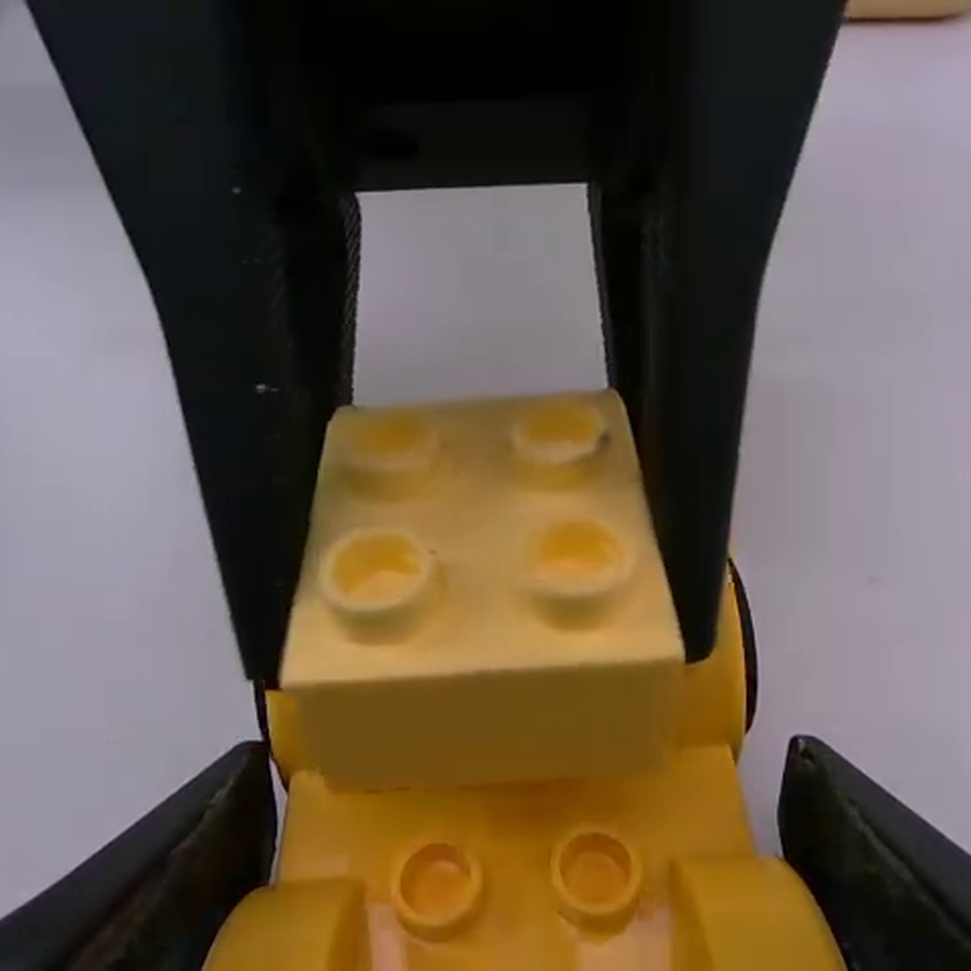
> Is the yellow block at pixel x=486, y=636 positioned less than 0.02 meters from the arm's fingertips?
no
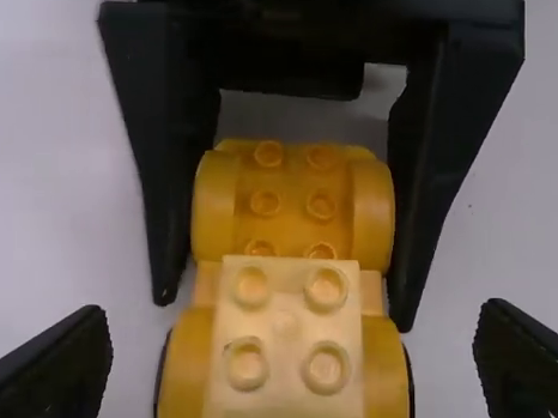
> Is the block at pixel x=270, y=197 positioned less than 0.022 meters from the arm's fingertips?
no
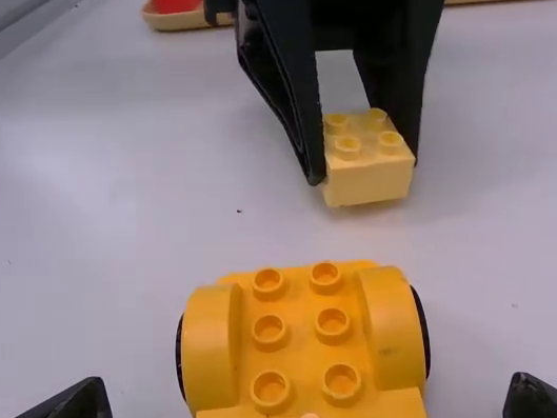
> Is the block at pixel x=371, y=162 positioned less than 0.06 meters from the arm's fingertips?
no
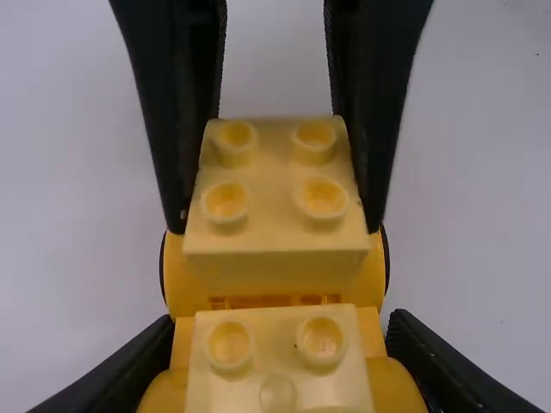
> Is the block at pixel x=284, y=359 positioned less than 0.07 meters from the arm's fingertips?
yes
